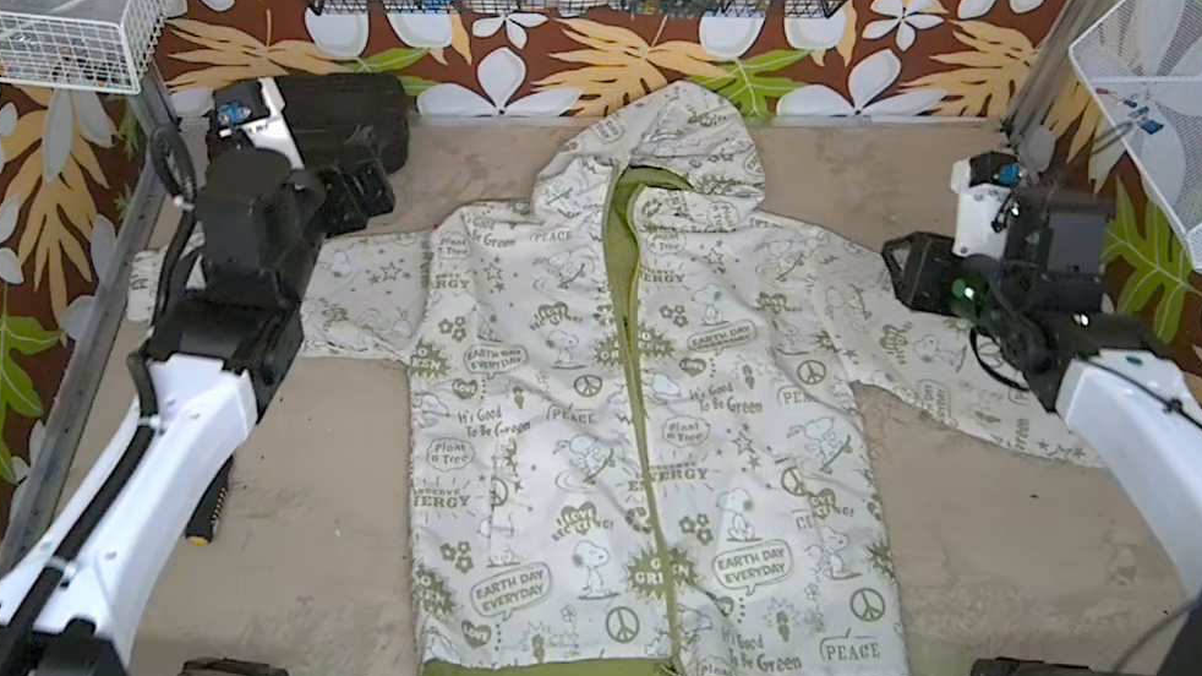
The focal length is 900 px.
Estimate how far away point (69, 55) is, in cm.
80.1
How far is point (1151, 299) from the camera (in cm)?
101.0
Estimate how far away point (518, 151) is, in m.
1.206
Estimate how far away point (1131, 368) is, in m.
0.572
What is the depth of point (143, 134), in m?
1.230
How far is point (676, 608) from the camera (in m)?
0.822
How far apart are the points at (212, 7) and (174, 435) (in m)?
0.751
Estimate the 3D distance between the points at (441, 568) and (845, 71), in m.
0.812
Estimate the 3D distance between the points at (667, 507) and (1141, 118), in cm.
61.2
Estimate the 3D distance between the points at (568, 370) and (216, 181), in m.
0.502
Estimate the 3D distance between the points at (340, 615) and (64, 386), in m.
0.448
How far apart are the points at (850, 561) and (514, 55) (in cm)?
71.6
